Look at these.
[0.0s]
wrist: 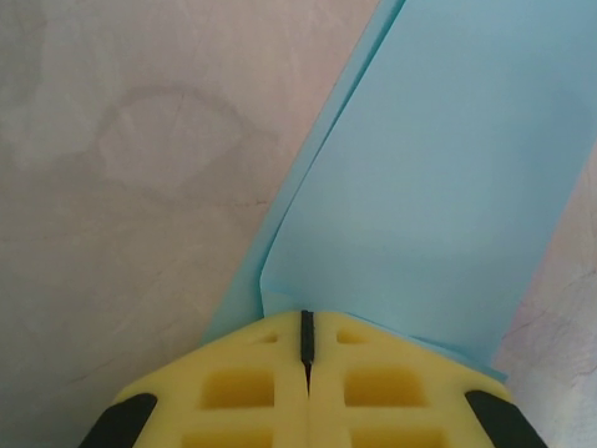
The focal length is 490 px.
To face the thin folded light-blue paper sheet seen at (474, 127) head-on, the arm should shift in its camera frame up.
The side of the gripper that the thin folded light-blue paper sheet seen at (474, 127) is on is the right.
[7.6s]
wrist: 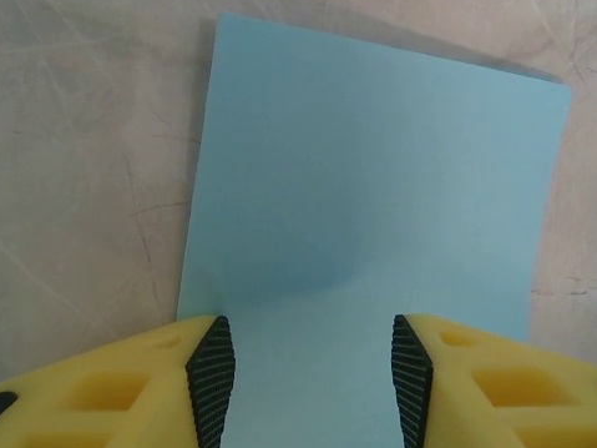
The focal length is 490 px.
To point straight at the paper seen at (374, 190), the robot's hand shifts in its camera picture up.
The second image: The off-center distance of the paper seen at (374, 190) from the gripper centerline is 1.4 centimeters right.
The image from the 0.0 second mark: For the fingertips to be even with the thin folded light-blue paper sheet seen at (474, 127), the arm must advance 4.0 centimeters.
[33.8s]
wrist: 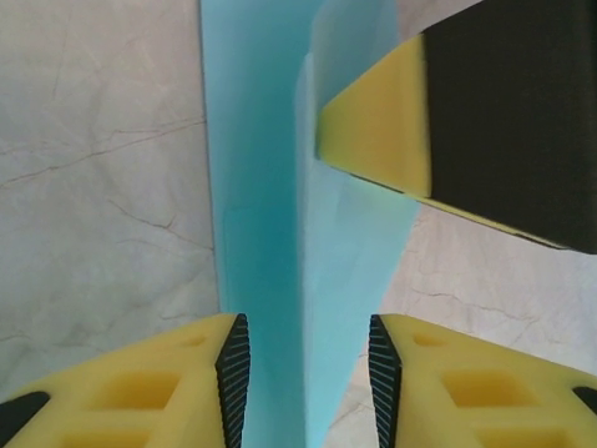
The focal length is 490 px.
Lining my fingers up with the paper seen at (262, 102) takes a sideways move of 1.4 centimeters left.
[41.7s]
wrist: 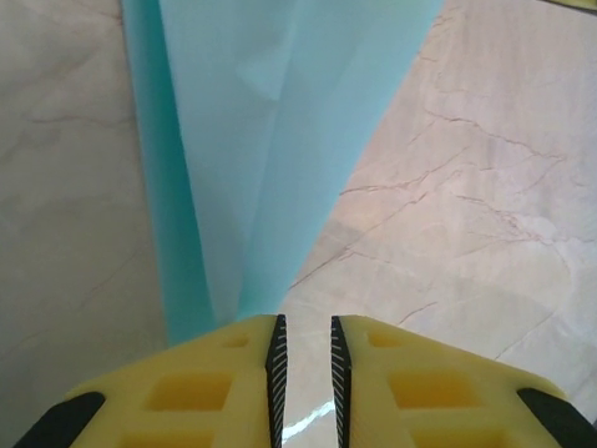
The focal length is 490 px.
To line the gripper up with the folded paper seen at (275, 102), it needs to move 0.7 centimeters left.
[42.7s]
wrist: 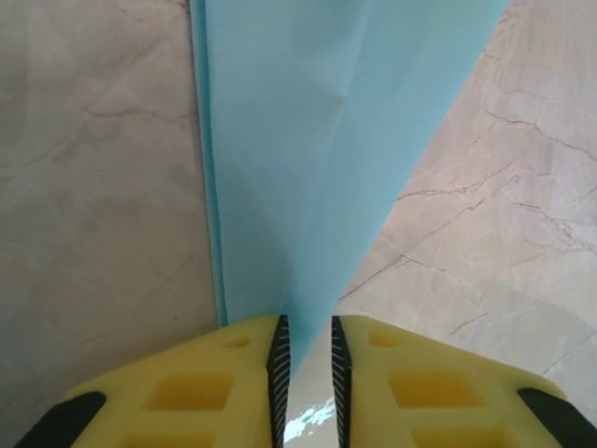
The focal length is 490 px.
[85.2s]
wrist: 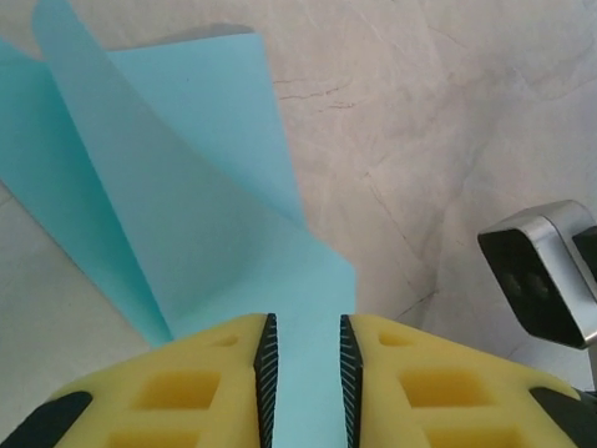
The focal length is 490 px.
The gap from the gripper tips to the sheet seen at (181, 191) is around 5.1 centimeters.
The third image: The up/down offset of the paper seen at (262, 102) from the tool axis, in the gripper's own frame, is 2.0 centimeters up.
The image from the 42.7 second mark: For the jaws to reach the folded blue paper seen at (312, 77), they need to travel 0.1 centimeters right, 4.5 centimeters up and 2.1 centimeters forward.
